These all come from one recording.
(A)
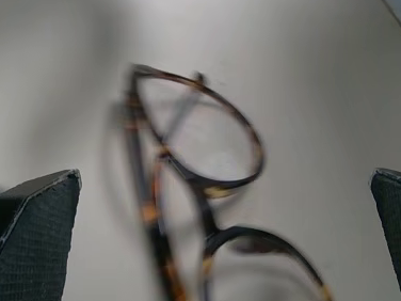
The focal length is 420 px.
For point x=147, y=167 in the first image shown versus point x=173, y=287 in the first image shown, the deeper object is point x=147, y=167 in the first image shown.
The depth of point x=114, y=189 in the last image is 14.9 cm.
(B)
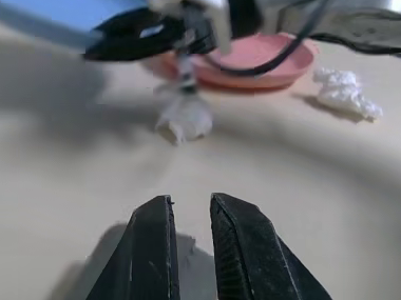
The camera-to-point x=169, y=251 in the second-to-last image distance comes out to 13.8 cm.
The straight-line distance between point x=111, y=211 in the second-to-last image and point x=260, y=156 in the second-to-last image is 5.8 cm.
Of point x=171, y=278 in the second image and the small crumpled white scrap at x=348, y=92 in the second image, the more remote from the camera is the small crumpled white scrap at x=348, y=92 in the second image.
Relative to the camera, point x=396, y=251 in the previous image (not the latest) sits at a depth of 9.4 cm.
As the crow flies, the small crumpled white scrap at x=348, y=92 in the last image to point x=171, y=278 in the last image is 42.1 cm.
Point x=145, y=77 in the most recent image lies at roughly 45.6 cm from the camera.
